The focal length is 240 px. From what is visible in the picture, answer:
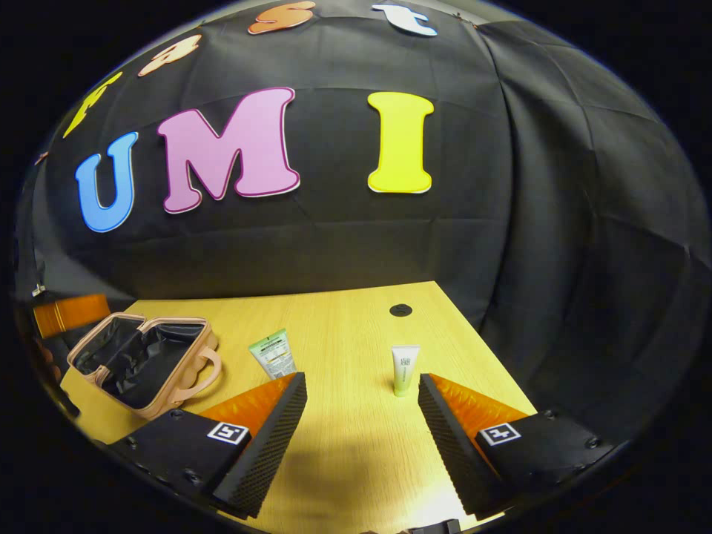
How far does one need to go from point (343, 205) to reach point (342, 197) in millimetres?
22

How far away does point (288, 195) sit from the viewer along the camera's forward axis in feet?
1.651

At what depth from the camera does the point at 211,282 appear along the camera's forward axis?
600mm

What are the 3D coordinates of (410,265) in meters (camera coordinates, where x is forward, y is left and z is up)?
(0.649, -0.152, 0.006)

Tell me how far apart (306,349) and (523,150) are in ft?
2.707

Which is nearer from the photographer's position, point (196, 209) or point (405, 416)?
point (405, 416)

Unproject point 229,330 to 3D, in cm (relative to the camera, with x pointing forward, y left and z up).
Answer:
(50.6, 31.2, -17.4)

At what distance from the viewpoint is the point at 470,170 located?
528 mm

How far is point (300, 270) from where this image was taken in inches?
24.26

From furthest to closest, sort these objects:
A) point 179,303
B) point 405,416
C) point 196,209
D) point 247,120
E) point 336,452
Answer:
point 179,303 > point 196,209 > point 247,120 > point 405,416 > point 336,452

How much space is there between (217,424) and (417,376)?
0.366 metres

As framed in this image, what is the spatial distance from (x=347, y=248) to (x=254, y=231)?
23.9 cm

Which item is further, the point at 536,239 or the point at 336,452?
the point at 536,239

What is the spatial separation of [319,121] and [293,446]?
0.680 metres

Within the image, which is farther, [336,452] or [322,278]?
[322,278]

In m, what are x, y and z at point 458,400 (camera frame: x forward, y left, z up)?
(0.097, -0.054, -0.079)

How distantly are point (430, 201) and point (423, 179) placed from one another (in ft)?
0.215

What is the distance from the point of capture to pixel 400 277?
2.185 ft

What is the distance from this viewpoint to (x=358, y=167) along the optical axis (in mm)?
496

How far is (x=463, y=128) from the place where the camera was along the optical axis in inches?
18.62

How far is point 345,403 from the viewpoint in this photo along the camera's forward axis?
31.5 centimetres

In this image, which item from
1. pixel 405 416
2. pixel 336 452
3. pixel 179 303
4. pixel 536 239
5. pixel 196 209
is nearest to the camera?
pixel 336 452

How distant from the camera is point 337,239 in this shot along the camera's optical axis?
1.904 feet
